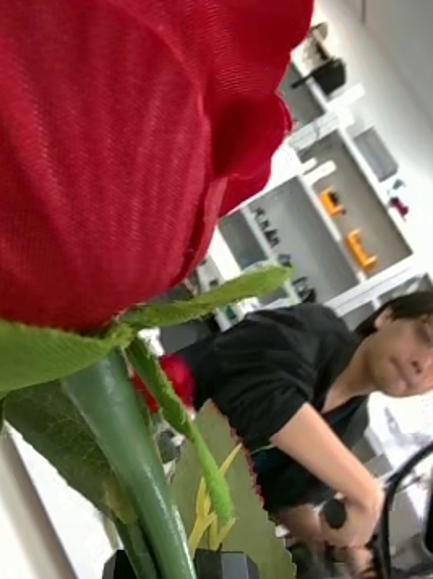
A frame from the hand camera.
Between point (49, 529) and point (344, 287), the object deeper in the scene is point (344, 287).
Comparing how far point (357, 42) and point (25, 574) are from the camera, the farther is point (357, 42).
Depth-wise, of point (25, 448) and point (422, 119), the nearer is point (25, 448).
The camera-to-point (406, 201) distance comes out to eighteen feet.
